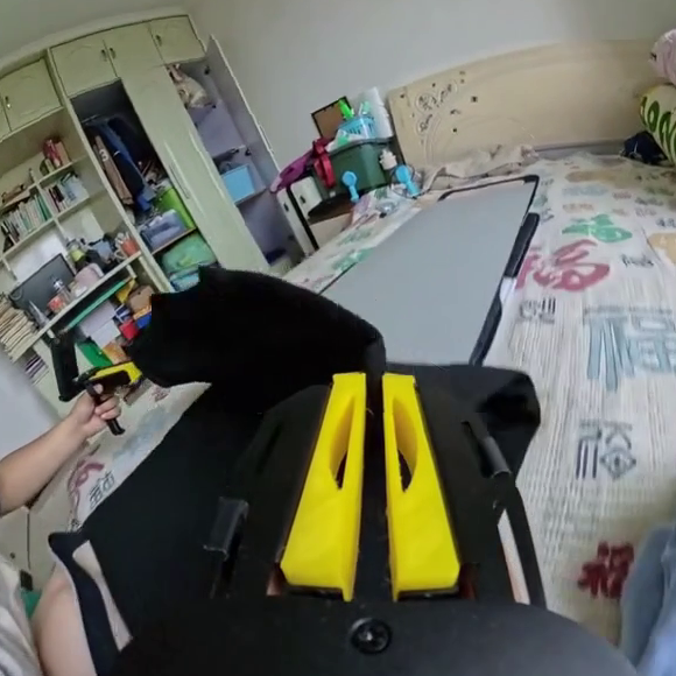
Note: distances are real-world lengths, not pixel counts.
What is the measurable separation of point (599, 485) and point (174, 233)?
12.695ft

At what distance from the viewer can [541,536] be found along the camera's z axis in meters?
0.257

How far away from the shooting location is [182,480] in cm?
58.1

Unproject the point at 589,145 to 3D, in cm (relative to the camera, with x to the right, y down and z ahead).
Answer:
(174.6, -148.8, 175.9)

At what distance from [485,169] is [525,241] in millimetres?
1442

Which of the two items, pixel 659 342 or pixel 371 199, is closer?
pixel 659 342

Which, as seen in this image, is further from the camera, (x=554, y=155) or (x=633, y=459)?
(x=554, y=155)

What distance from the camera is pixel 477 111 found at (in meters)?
2.133

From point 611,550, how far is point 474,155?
103.12 inches

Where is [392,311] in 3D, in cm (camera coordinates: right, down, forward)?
(12.9, -6.4, 78.5)

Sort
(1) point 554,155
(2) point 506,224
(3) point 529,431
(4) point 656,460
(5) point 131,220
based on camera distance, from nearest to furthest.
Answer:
(4) point 656,460 → (3) point 529,431 → (2) point 506,224 → (1) point 554,155 → (5) point 131,220

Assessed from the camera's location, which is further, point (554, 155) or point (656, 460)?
point (554, 155)

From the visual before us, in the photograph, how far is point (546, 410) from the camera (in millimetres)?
383

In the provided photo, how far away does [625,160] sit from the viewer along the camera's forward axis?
4.513 feet

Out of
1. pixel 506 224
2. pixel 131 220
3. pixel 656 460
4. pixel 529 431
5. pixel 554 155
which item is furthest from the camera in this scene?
pixel 131 220

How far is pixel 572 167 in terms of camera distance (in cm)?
146.4

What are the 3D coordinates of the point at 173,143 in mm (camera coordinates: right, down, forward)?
(-1794, -2126, 3065)

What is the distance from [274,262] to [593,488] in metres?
4.223

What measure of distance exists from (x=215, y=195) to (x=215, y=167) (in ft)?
1.124

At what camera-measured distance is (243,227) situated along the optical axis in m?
3.751

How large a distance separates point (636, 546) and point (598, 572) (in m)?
0.050

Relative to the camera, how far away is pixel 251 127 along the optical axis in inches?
136.33

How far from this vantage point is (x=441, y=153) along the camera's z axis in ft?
8.118
